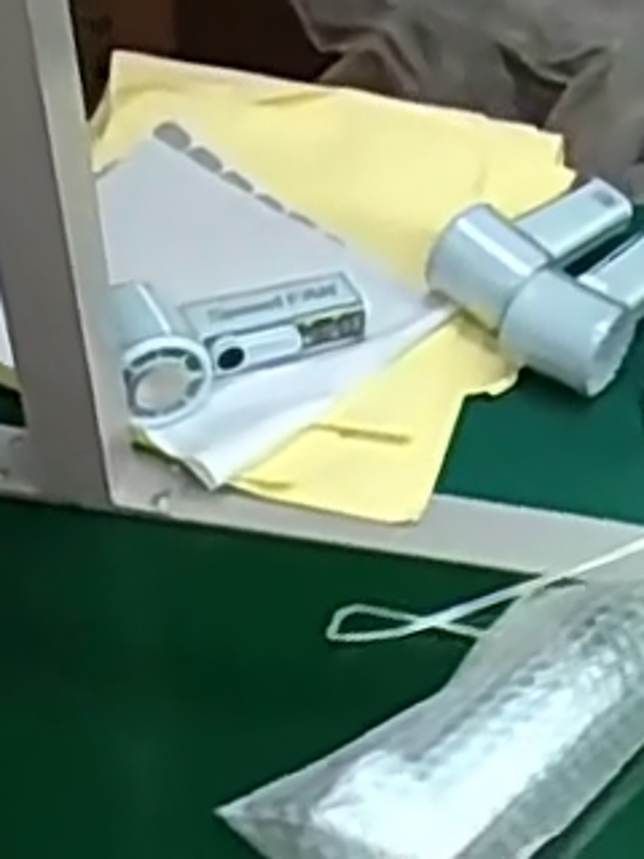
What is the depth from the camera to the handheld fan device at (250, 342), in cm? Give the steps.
Edge pixels: (118, 348), (365, 337)
Physical span across the line of sight ≈ 13.5 cm
Apparent span = √((365 − 118)² + (348 − 337)²) = 247 px
Focal length ≈ 1520 px
Depth = focal length × physical span ÷ apparent span = 1520 × 13.5 ÷ 247 = 83.1 cm
